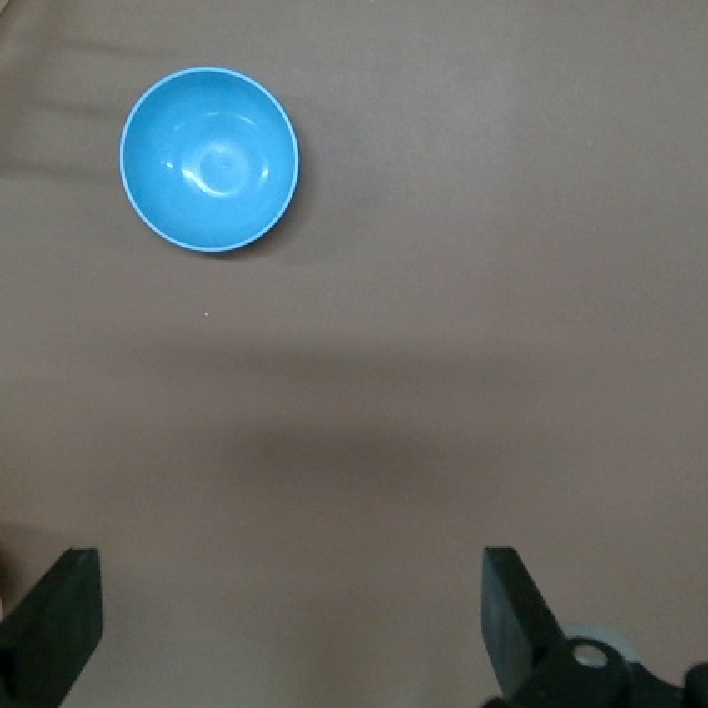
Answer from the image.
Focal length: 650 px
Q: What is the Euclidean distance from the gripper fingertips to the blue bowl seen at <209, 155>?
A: 415mm
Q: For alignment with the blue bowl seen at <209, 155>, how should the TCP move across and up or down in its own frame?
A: 92mm left and 161mm up
